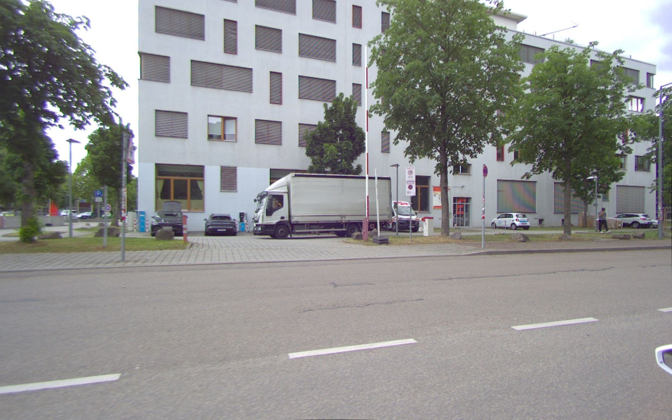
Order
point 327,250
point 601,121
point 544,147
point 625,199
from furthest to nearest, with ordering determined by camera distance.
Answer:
point 625,199 > point 544,147 > point 601,121 > point 327,250

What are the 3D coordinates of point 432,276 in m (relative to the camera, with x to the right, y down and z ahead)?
(2.02, 1.32, 7.39)

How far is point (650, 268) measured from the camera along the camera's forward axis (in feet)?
29.0

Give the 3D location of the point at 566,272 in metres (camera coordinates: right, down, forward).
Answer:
(5.38, 1.36, 8.12)

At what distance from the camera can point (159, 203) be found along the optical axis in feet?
84.7

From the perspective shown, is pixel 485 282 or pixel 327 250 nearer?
pixel 485 282

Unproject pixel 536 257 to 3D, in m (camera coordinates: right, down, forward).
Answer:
(6.02, 1.31, 10.52)

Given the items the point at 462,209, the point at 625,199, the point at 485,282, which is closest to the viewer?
the point at 485,282

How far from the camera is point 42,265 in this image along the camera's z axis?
304 inches

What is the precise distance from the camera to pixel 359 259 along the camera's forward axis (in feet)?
31.9

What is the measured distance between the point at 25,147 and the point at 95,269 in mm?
6120

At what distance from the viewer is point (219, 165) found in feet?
88.7

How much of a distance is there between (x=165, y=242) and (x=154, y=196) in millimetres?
16238

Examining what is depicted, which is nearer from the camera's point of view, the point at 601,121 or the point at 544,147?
the point at 601,121

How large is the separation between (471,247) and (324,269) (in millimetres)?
6450

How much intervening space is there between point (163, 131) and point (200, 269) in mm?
21745

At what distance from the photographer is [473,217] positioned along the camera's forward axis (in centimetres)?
3577

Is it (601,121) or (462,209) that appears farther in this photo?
(462,209)

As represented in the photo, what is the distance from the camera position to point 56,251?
9319mm

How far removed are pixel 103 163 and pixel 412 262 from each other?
104ft

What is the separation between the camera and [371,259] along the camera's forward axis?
9.62m

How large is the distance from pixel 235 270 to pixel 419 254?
228 inches

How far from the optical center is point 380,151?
31949mm
